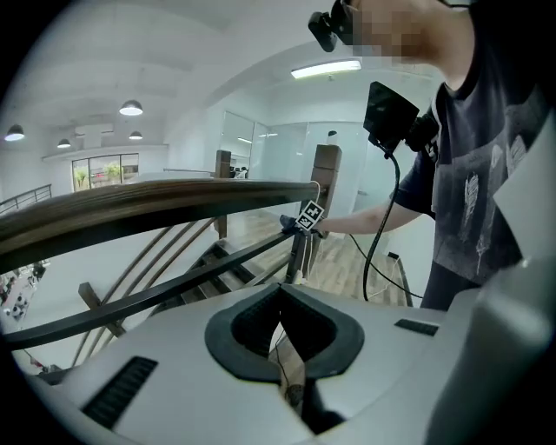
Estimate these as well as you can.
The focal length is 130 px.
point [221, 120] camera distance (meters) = 2.19
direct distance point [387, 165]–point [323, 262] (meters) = 1.97
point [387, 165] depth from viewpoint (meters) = 1.75
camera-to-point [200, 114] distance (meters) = 2.01
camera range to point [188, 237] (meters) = 1.52
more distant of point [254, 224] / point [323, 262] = point [254, 224]
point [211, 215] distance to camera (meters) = 0.24
